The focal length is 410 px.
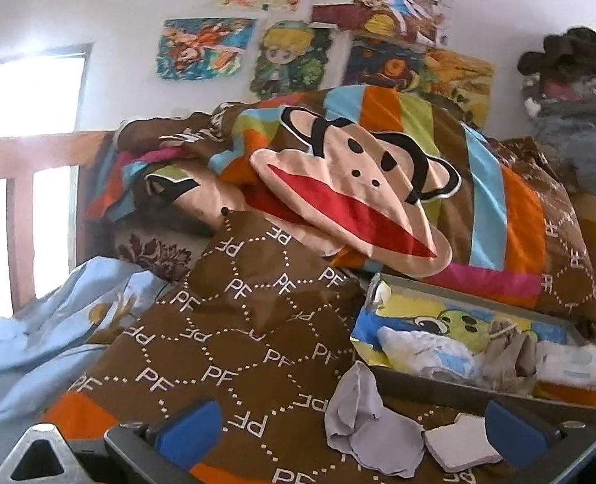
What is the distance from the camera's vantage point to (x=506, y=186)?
69.1 centimetres

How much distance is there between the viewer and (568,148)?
101.4cm

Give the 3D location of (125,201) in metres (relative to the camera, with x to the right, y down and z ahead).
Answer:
(-0.283, -0.072, 0.631)

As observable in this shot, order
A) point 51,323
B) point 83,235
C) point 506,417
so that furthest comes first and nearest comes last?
1. point 83,235
2. point 51,323
3. point 506,417

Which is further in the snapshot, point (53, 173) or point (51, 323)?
point (53, 173)

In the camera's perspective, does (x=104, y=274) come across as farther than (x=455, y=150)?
No

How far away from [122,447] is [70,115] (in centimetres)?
176.7

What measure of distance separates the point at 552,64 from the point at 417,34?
0.479 meters

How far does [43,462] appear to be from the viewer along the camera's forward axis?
0.073 meters

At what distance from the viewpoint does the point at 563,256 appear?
1.986 feet

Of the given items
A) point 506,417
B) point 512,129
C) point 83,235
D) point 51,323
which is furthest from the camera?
point 512,129

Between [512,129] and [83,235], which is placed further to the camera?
[512,129]

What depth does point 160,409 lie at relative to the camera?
1.069ft

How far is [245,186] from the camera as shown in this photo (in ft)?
2.084

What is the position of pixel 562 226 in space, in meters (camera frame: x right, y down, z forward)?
(0.473, -0.043, 0.635)

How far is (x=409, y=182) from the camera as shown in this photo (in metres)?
0.678

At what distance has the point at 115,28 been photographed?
140.7 cm

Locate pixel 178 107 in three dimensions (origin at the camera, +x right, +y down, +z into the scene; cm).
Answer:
(-45.8, -51.2, 145.6)

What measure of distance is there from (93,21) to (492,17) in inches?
62.05

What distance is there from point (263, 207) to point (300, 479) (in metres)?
0.419

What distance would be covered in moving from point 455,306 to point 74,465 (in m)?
0.639

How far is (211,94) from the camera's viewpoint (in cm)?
143.4

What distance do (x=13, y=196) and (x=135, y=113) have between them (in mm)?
1142
